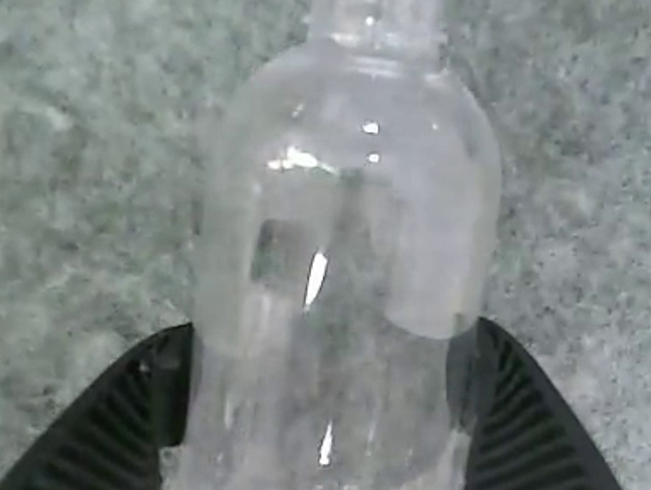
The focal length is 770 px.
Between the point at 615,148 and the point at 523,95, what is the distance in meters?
0.021

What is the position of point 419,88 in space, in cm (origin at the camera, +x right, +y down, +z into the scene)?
(1.5, -2.4, 11.9)

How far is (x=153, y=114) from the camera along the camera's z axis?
0.122 meters

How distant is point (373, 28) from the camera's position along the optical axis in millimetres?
116

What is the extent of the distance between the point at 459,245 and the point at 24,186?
0.227ft

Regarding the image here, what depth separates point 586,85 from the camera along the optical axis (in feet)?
0.443

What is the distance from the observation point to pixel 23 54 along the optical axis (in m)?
0.117

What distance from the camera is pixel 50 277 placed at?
126 millimetres

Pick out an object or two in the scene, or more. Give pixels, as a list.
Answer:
- uncapped clear bottle [346, 203]

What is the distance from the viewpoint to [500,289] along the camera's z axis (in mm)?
142

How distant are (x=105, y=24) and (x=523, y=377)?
3.21 inches

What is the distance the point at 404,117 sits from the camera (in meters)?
0.119

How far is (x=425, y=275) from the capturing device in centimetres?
12.6

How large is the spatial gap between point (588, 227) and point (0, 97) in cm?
10.2

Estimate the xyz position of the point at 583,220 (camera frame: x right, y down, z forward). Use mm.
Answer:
(48, -4, 142)
